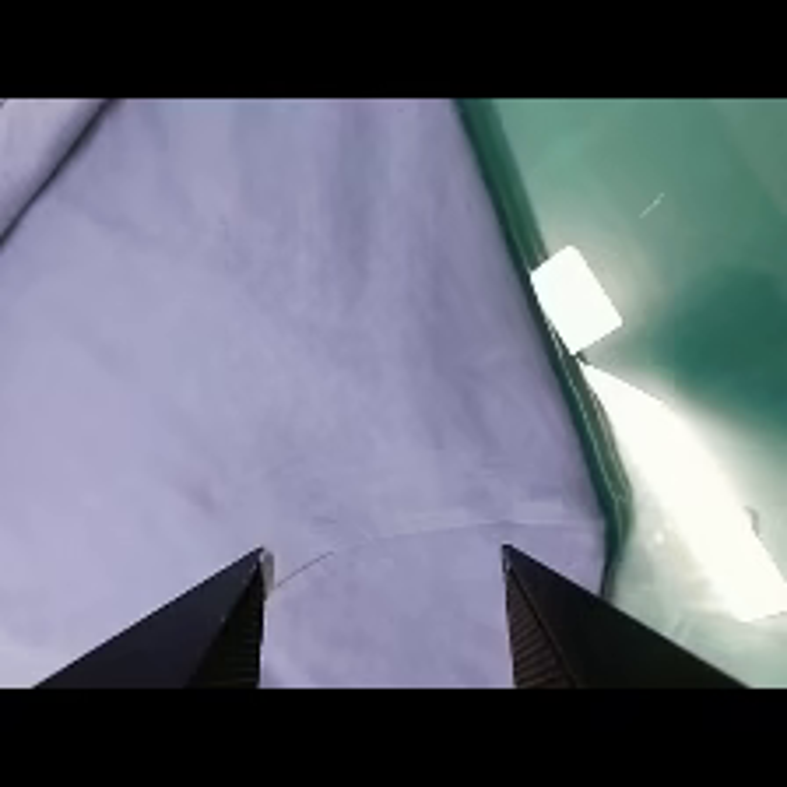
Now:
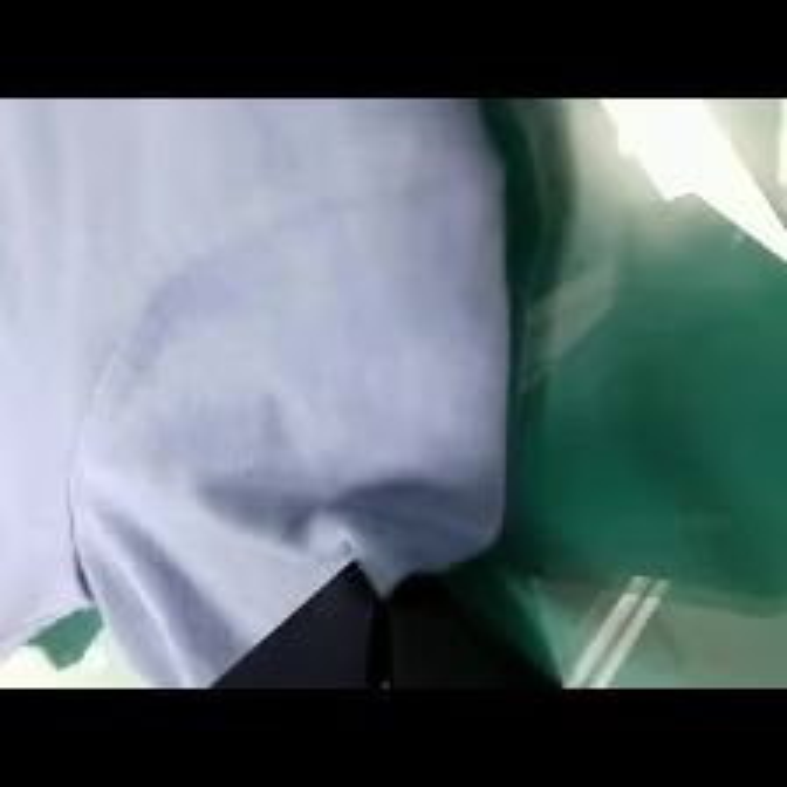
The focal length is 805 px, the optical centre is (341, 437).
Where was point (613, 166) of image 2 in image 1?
[654, 512]
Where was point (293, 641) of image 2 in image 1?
on the gripper
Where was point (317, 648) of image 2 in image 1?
on the gripper
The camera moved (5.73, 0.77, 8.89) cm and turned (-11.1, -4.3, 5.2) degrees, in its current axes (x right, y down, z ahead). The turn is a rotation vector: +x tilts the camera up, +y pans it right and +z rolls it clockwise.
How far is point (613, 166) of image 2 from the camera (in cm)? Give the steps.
Match in image 1: (654, 512)
Lens distortion: small
Corrected for the turn = (654, 512) rotated by (11.1, 4.3, -5.2) degrees = (726, 323)
Disparity in y = 323 − 166 = 157 px
Pixels from centre = 323 − 437 = -114 px
Depth = (focal length × move down − pixels from centre × move ahead) / disparity = (805 × 0.77 − (-114) × 8.89) / 157 = (619.85 − (-1013.46)) / 157 = 1633.31 / 157 = 10.4 cm
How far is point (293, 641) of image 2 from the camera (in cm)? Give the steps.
Match in image 1: it moves with the camera, so can't triangulate
Depth by eye ≈ 12.1 cm
